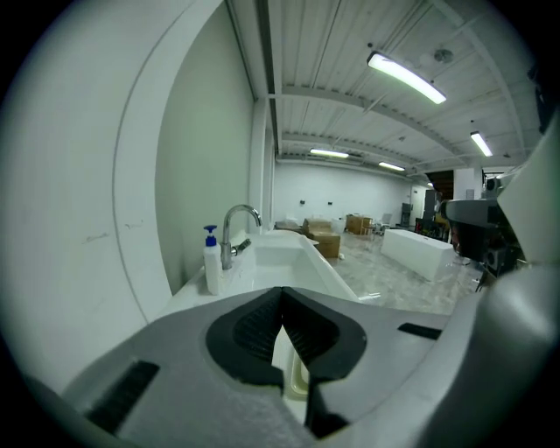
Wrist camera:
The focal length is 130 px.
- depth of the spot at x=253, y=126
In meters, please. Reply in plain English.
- Along the camera's viewing axis, the spot at x=253, y=126 is 1.643 m out.
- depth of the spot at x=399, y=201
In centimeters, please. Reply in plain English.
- The distance from the camera to the spot at x=399, y=201 is 471.0 cm.
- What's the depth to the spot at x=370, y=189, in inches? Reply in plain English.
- The distance from the camera to the spot at x=370, y=189 is 187.1 in.
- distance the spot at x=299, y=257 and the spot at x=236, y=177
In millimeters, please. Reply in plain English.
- Going straight from the spot at x=299, y=257 to the spot at x=236, y=177 covers 982 mm.
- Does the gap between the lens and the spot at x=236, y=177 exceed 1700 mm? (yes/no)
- No.
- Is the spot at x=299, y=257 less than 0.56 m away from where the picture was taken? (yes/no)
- No.
